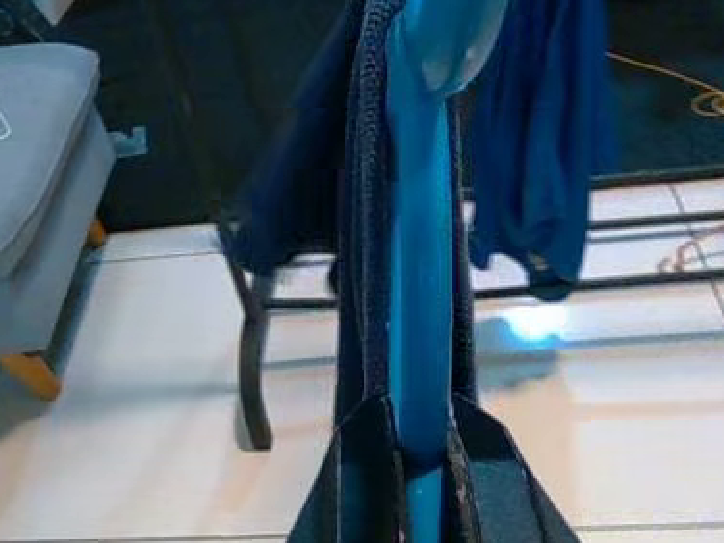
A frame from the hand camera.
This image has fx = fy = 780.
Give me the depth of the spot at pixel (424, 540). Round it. about 0.08 m
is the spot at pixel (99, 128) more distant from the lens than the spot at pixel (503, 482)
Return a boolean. true
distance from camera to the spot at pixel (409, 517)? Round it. about 0.08 m
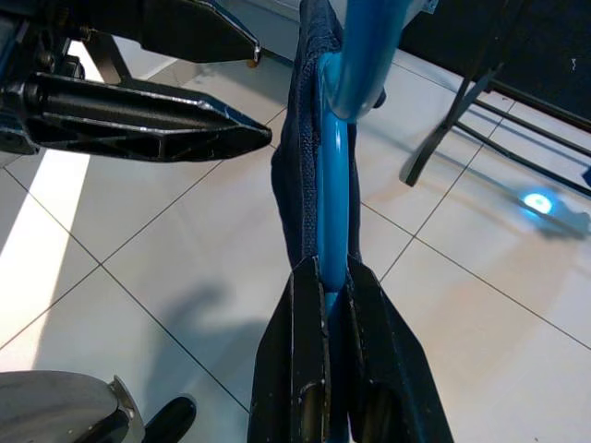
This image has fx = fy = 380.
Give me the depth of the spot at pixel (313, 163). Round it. about 0.10 m
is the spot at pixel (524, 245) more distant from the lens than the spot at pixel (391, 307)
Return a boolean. true
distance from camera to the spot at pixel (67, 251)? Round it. about 0.91 m
